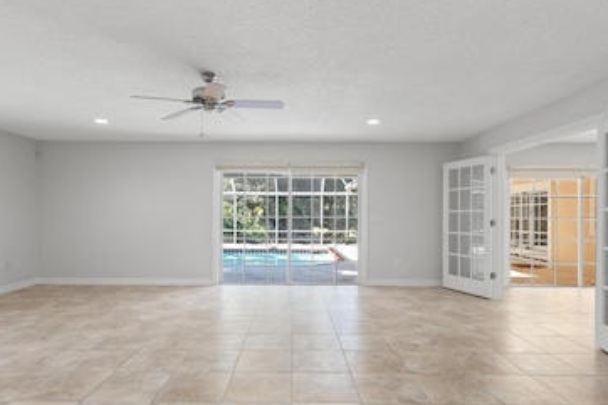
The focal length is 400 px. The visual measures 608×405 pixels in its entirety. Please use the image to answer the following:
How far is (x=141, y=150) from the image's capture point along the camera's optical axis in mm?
6795

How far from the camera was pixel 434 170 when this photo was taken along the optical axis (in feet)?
22.9

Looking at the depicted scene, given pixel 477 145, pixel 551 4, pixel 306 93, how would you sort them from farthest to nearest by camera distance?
pixel 477 145 → pixel 306 93 → pixel 551 4

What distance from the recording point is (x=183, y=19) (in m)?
2.56

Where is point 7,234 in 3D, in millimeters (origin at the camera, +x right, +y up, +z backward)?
(-4568, -498, -6003)

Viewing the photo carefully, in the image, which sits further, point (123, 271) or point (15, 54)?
point (123, 271)

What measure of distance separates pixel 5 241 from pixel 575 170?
9.43m

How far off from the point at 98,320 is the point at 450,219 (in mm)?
5364

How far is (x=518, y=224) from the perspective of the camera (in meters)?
8.63

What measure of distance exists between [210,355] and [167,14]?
2.64 m

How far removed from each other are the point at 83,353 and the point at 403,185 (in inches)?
210

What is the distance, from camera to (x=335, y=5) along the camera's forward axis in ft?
7.93

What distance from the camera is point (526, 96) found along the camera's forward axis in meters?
4.32

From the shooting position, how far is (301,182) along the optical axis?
23.4 ft

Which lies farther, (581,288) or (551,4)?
(581,288)

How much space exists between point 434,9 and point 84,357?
12.2 ft

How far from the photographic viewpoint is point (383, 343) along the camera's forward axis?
381cm

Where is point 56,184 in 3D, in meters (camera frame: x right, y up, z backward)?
(-4.28, 0.31, -6.77)

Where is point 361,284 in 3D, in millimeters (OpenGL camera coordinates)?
(966, -1410, -6834)

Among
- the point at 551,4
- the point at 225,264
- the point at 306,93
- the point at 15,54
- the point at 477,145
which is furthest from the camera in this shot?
the point at 225,264

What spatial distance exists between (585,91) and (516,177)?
3589 mm

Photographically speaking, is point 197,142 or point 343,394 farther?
point 197,142

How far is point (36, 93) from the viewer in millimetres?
4043
